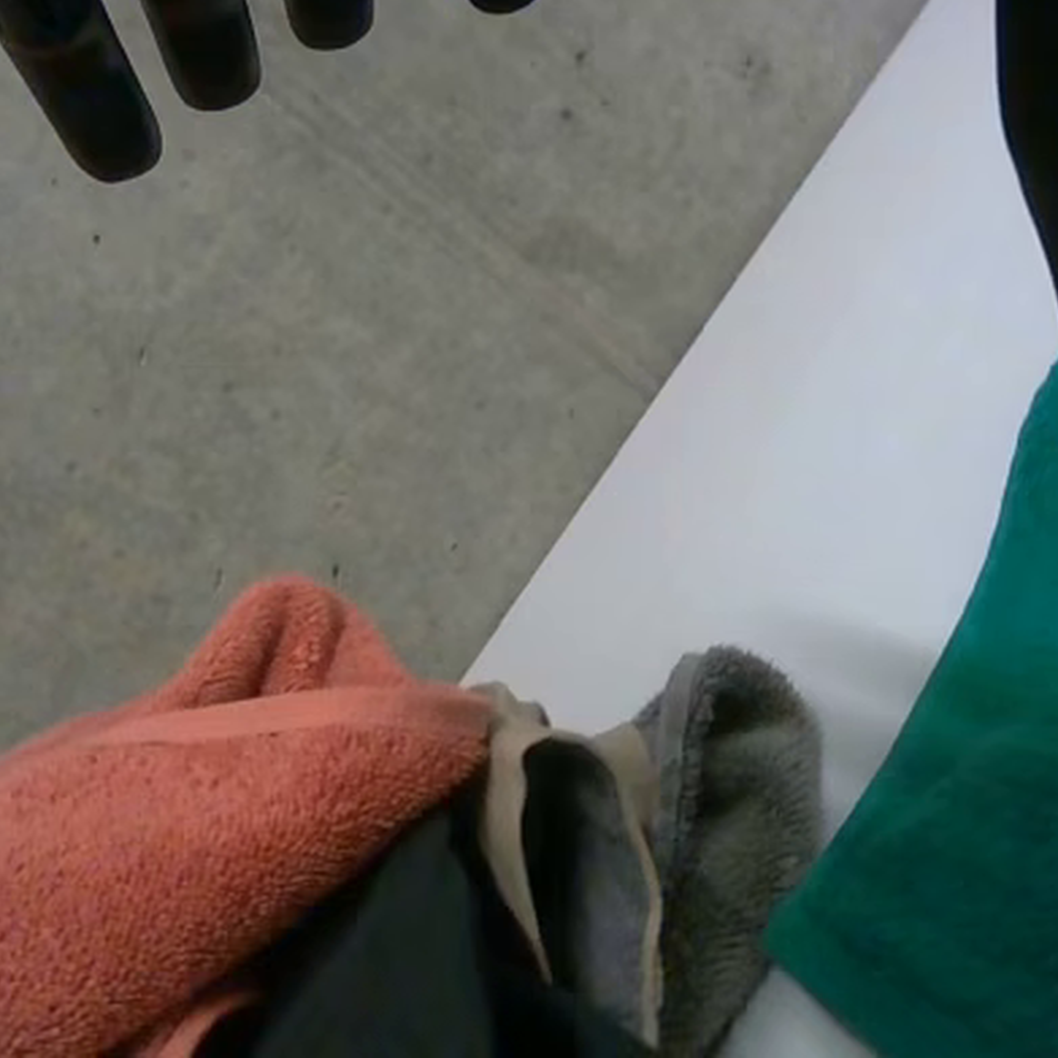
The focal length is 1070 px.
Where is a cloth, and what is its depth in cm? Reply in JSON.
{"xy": [731, 731], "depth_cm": 30.8}
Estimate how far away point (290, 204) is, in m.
0.613
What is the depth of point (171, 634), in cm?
59.1
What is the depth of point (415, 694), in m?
0.239
